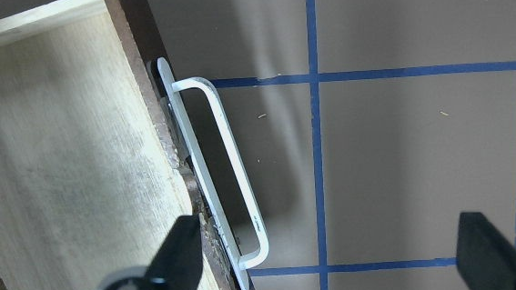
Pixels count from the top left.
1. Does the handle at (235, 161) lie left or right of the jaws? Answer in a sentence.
That's left.
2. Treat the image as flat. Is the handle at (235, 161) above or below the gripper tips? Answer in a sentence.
The handle at (235, 161) appears above the gripper tips in the image.
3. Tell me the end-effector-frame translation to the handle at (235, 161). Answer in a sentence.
It's 65 mm to the left, 32 mm down and 173 mm forward.
